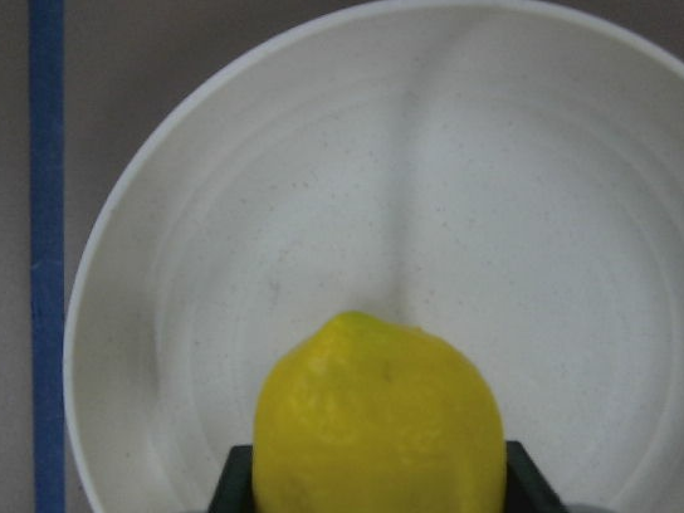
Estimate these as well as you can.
Depth check: which is nearer the camera, the surface at x=584, y=196 or the surface at x=429, y=425? Answer in a sentence.
Answer: When the surface at x=584, y=196 and the surface at x=429, y=425 are compared by distance to the camera, the closer is the surface at x=429, y=425.
How far apart, point to point, are the surface at x=460, y=492 and the surface at x=201, y=37, in millimetres? No need to be exact. Answer in a sentence.
Answer: Measured point to point, the surface at x=460, y=492 and the surface at x=201, y=37 are 135 mm apart.
Please identify which of the surface at x=460, y=492 and the surface at x=521, y=379 is nearest the camera. Answer in a sentence.
Answer: Of the surface at x=460, y=492 and the surface at x=521, y=379, the shallower in depth is the surface at x=460, y=492.
I want to know how far the surface at x=640, y=145 is from the camera. (Unit: millimetres) No need to be exact. Answer in a sentence.
Answer: From the lens, the surface at x=640, y=145 is about 158 mm away.
Hey, which is nearer the camera, the surface at x=521, y=482 or the surface at x=201, y=37? Answer in a sentence.
Answer: Of the surface at x=521, y=482 and the surface at x=201, y=37, the shallower in depth is the surface at x=521, y=482.
